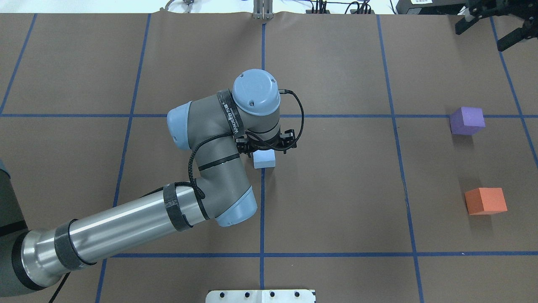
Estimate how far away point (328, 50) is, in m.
0.989
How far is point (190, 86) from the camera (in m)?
0.935
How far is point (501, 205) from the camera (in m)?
0.748
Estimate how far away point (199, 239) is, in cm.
76.8
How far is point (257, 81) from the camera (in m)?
0.475
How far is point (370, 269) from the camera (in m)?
0.750
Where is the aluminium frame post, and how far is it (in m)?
(262, 9), 0.992 m
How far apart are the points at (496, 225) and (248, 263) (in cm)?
67.4
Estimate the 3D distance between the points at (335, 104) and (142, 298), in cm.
74.7
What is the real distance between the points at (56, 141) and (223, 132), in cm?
65.7
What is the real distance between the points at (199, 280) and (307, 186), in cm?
37.0
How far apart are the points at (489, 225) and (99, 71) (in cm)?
123.7
